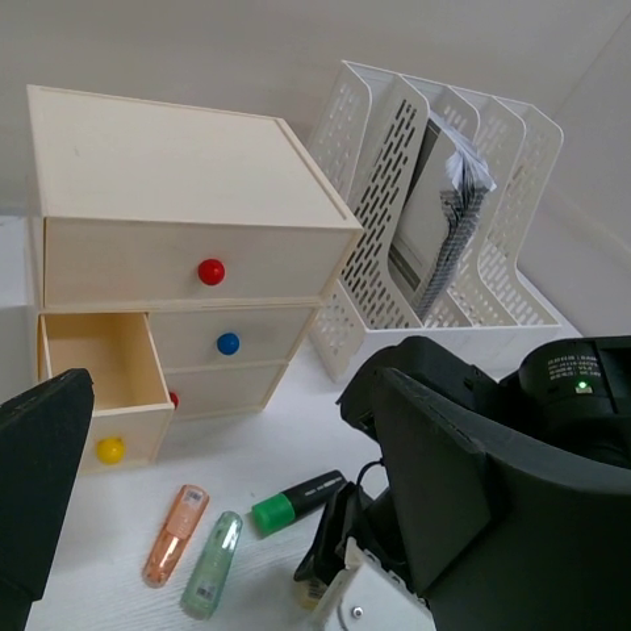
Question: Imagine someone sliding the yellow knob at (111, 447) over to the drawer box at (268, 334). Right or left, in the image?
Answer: right

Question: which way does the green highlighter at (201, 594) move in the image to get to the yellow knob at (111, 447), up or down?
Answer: up

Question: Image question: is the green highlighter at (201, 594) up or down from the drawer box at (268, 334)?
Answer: down

